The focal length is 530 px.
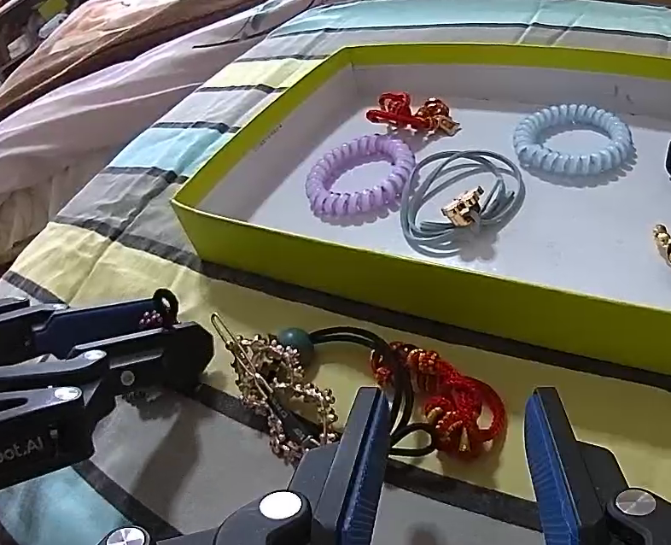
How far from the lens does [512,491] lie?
0.420 ft

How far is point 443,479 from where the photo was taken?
0.138m

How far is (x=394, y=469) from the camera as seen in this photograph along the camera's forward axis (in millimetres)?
145

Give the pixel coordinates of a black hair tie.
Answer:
[388, 382]

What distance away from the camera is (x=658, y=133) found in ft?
0.667

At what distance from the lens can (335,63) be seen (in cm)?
28.9

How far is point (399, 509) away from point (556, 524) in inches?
2.72

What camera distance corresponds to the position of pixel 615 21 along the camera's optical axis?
297 millimetres

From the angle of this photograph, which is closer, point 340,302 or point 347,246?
point 347,246

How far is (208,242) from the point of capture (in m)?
0.221

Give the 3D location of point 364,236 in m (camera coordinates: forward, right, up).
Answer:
(0.214, 0.012, 0.015)

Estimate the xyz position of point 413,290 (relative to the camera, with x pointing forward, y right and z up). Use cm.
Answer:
(16.3, 2.4, -0.5)

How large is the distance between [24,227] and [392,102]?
26.54 inches

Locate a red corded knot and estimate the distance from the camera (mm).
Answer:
[457,405], 136 mm

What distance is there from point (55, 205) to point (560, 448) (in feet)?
2.572

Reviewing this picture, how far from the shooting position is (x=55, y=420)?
118 mm

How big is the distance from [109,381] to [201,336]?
0.139 ft

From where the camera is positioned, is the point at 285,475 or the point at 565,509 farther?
the point at 285,475

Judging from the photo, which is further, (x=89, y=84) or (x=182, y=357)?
(x=89, y=84)
